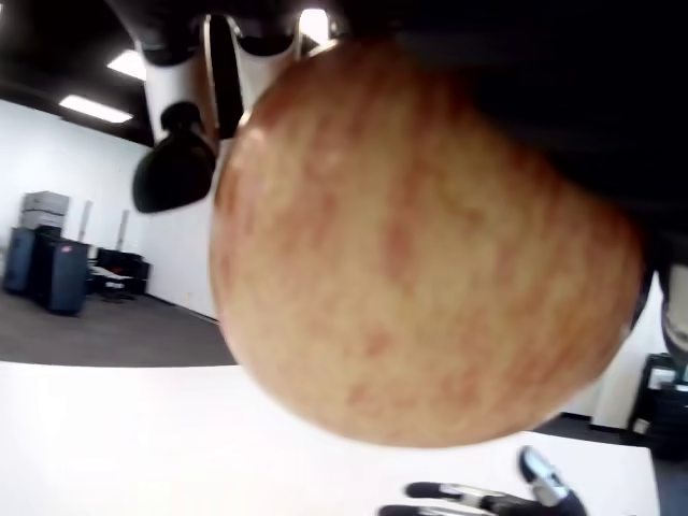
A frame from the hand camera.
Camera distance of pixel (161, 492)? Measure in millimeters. The depth is 310 millimeters.
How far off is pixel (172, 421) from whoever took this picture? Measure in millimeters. Close to 480 millimeters.
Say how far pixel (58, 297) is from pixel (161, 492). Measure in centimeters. Straight line: 412.3 centimeters.
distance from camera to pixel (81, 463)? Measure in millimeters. Around 309 millimeters.
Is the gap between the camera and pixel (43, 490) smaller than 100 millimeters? No.
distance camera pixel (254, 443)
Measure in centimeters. That's 48.2 centimeters.
